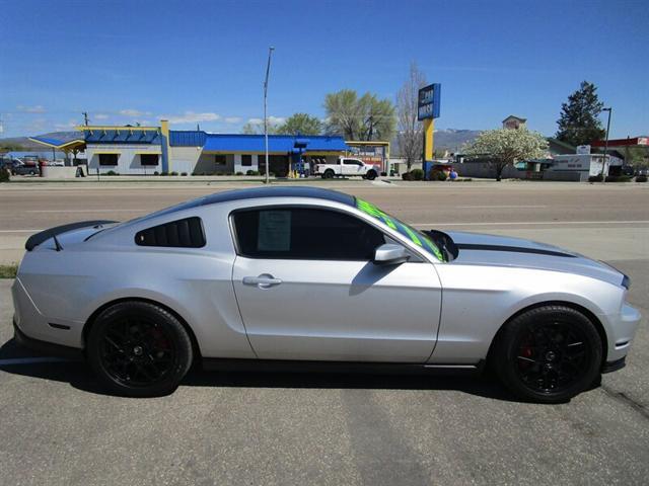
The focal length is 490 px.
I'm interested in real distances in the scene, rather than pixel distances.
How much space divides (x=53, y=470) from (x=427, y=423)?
2115mm

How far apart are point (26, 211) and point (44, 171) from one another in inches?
1403

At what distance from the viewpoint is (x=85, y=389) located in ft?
11.4

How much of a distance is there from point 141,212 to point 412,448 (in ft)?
45.6

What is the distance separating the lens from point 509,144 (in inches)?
2232

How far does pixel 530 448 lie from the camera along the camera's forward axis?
9.16ft

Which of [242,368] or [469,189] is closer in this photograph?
[242,368]

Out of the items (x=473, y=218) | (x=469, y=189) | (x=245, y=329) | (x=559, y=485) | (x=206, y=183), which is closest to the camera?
(x=559, y=485)

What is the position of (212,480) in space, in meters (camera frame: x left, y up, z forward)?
(0.57, -1.22, 2.50)

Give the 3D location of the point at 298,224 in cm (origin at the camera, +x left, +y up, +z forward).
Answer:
(17, 13, 330)

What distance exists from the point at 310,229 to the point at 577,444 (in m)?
2.06

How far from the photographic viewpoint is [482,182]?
39969 mm

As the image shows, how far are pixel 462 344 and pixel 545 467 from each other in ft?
2.73

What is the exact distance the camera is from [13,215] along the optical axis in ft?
45.4

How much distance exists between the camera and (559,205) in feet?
59.7

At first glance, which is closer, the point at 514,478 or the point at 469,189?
the point at 514,478

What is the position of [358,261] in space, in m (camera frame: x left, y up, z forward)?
(-0.22, -0.12, 3.21)

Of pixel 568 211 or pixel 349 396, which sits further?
pixel 568 211

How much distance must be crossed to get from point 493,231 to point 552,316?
26.6ft

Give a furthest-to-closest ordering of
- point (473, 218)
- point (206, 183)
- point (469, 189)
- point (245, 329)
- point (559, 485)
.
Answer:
point (206, 183), point (469, 189), point (473, 218), point (245, 329), point (559, 485)

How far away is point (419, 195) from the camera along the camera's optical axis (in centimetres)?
2247

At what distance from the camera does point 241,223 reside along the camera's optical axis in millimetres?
3309

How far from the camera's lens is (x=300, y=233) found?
329 centimetres
